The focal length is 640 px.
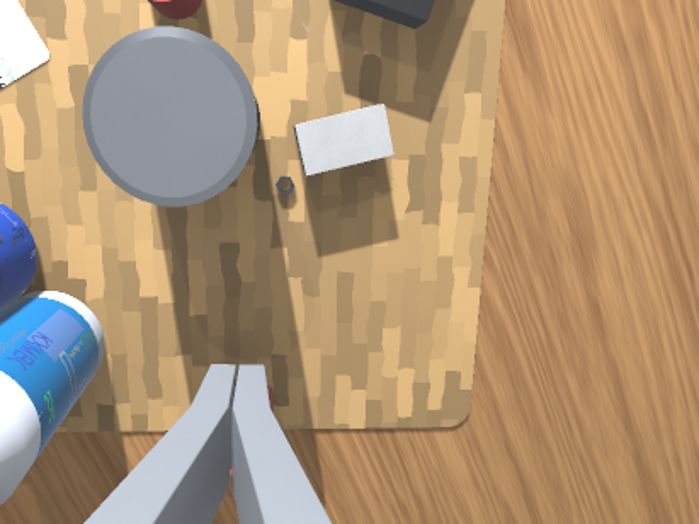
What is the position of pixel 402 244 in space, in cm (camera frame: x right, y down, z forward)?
(3.1, -1.0, 38.4)

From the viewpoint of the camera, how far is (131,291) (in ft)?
1.213

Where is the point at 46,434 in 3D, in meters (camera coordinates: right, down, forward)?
(-0.137, 0.078, 0.273)

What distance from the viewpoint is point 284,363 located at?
15.39 inches

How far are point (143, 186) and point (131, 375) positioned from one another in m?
0.180

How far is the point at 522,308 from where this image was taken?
405 millimetres

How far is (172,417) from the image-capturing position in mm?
389

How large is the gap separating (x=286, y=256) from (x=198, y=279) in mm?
55

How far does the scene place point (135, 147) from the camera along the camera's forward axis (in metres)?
0.237

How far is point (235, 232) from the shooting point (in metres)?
0.370

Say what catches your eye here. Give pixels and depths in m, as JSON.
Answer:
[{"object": "block", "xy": [344, 140], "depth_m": 0.340}, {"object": "can", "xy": [170, 116], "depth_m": 0.237}]

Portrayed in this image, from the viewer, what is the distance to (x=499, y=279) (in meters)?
0.399

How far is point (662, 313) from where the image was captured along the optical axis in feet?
1.369
